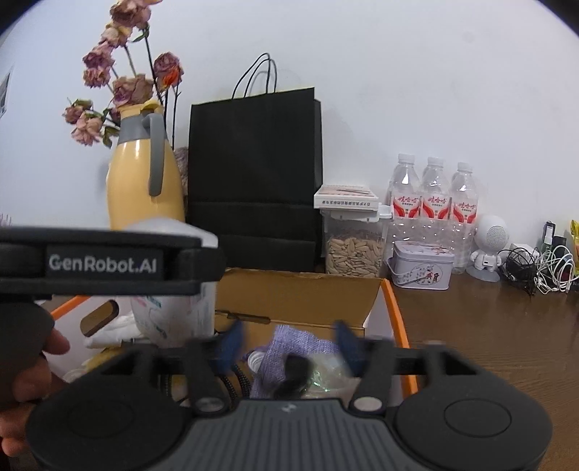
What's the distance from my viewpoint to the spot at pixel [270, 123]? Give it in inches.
16.3 in
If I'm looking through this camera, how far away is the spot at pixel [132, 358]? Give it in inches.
2.9 in
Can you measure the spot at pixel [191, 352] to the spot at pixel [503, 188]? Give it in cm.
64.1 cm
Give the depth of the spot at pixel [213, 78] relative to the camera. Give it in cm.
49.9 cm
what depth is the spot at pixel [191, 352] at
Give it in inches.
3.2 in
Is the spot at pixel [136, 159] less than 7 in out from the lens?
no
